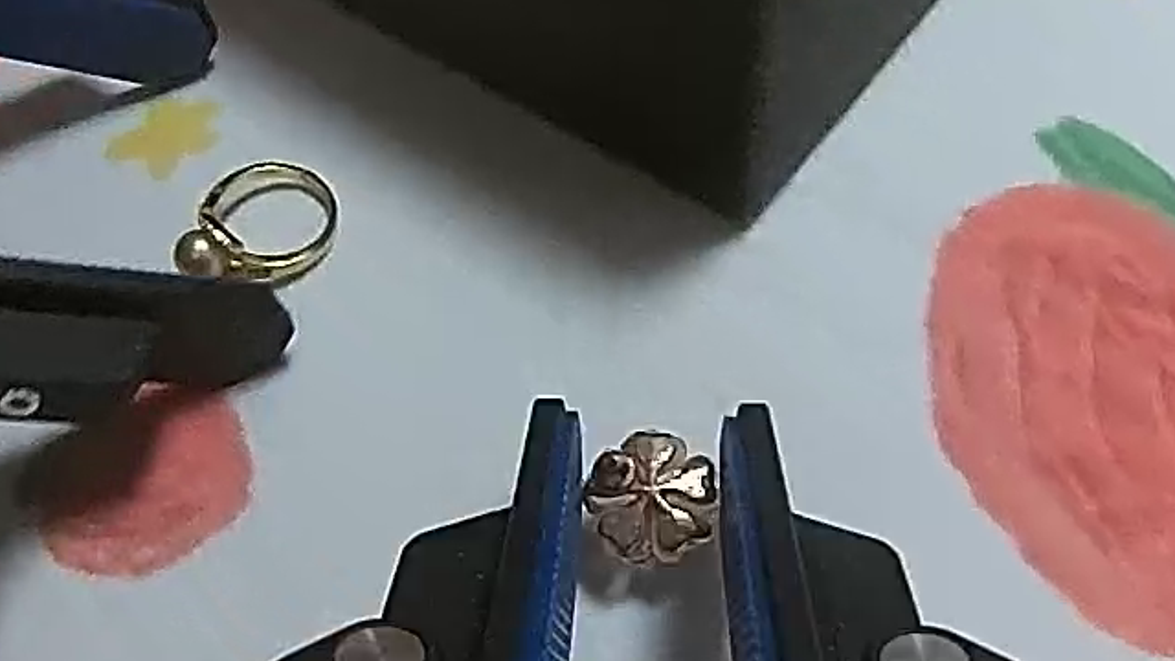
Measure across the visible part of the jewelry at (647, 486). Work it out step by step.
True span ≈ 1.5 cm
Edge pixels: (620, 445), (689, 549)
Span in the image = sqrt((689 - 620)^2 + (549 - 445)^2) = 125 px
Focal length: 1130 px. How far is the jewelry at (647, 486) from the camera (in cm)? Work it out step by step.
Distance from the camera = focal length * true span / span in the image = 1130 * 1.5 / 125 = 13.6 cm
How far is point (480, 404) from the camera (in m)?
0.145
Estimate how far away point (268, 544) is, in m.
0.133
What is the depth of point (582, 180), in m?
0.170
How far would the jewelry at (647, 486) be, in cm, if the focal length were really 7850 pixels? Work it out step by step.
Distance from the camera = focal length * true span / span in the image = 7850 * 1.5 / 125 = 94.2 cm
